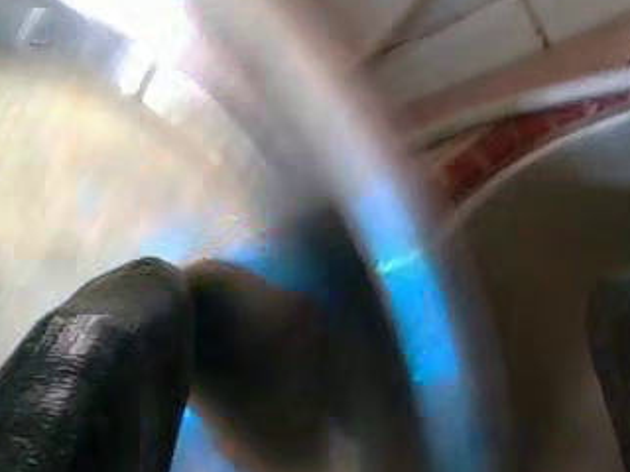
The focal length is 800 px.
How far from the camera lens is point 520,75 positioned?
41.2 centimetres

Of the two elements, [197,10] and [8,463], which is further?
[197,10]

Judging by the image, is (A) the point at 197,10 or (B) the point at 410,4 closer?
(A) the point at 197,10

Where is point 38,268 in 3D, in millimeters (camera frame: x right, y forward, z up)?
(-42, 122, -5)

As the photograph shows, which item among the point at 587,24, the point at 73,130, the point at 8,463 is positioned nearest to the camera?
the point at 8,463

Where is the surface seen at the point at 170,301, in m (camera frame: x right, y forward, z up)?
(-0.016, 0.086, -0.007)

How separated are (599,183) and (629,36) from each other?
0.247 feet

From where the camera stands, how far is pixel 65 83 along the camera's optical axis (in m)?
0.114

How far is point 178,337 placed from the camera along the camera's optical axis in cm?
8.6

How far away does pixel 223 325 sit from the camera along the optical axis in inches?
3.92

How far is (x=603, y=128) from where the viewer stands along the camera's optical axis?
341mm

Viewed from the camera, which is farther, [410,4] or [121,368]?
[410,4]

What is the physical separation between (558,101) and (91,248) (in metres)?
0.285

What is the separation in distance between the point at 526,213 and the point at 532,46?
0.111m

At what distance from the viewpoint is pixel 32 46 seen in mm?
113

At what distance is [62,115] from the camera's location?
11.7cm

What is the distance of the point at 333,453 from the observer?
0.098m

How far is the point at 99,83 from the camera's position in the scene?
4.40 inches

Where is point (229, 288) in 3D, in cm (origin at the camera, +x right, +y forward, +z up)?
(-1.1, 10.0, -0.7)

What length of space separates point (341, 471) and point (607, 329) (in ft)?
0.119

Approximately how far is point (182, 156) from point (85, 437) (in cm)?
5.3

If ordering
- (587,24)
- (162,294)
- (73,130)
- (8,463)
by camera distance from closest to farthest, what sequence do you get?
(8,463)
(162,294)
(73,130)
(587,24)

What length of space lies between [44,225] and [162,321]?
0.047m
